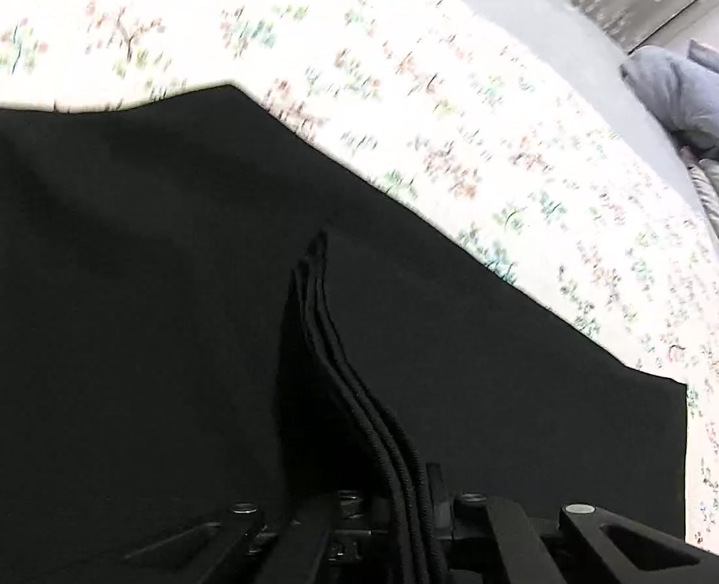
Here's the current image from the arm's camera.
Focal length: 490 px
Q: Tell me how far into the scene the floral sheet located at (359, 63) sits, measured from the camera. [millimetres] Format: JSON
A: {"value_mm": 306}
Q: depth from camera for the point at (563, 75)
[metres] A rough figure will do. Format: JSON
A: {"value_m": 0.57}
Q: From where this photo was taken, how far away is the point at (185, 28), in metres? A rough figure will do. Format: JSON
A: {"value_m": 0.24}
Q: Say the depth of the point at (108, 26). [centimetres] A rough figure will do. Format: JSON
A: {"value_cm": 22}
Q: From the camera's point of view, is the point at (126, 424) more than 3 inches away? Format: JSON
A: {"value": true}
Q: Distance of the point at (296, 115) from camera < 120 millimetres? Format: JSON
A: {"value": false}
